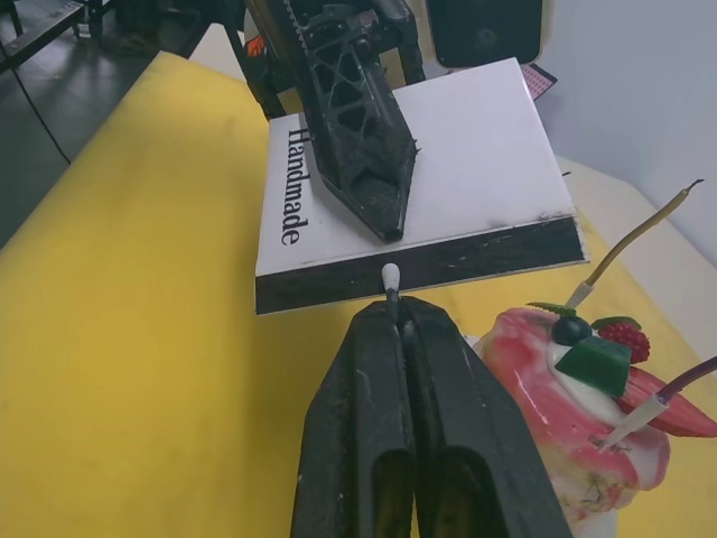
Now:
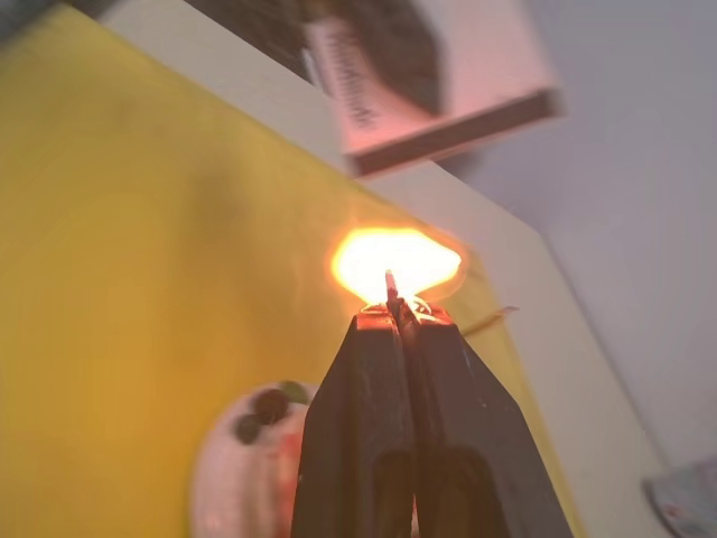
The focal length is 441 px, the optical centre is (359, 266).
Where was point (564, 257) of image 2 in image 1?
[660, 204]
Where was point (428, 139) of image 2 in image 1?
moved
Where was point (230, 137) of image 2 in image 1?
hidden
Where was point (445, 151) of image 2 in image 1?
moved
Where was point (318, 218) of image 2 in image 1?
hidden
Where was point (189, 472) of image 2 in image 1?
hidden
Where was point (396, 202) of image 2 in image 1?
hidden
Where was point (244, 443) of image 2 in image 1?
hidden
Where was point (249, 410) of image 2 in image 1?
hidden
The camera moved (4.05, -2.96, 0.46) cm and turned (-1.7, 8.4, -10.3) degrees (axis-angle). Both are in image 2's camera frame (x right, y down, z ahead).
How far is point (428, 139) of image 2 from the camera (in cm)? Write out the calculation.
Match in image 1: it moved, so can't triangulate
Depth by eye ≈ 16.4 cm
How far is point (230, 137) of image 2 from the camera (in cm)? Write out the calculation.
Match in image 1: hidden, so can't triangulate
Depth by eye ≈ 39.6 cm
